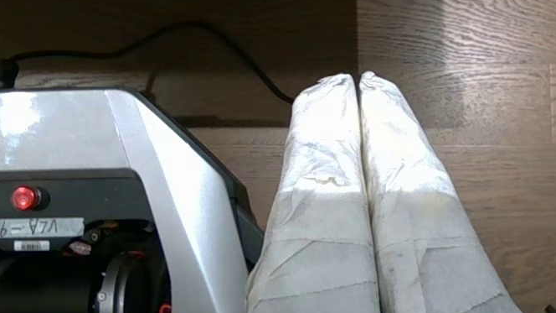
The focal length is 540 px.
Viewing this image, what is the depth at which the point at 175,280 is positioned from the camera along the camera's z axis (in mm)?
600

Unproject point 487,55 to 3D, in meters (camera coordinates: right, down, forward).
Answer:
(0.332, -0.159, 0.825)

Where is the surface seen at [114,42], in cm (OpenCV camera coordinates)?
(-26.3, -18.5, 87.8)

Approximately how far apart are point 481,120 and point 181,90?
474 millimetres

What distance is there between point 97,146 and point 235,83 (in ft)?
0.973

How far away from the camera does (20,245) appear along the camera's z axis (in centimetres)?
62.8

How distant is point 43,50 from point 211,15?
0.278 metres

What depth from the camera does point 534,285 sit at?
799 mm

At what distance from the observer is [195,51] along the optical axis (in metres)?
0.866

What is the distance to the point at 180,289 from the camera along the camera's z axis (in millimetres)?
600

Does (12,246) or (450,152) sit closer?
(12,246)

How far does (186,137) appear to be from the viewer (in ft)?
2.012

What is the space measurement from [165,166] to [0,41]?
0.478 metres

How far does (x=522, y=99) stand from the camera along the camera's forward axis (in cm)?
81.5

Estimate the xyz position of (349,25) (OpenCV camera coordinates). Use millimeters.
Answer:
(116, -209, 849)

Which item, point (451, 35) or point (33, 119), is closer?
point (33, 119)

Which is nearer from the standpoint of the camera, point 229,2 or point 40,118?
point 40,118

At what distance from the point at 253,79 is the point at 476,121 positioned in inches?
13.98

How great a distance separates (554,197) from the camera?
802mm

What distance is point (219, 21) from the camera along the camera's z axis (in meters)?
0.865

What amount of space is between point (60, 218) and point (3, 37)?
42.8 cm
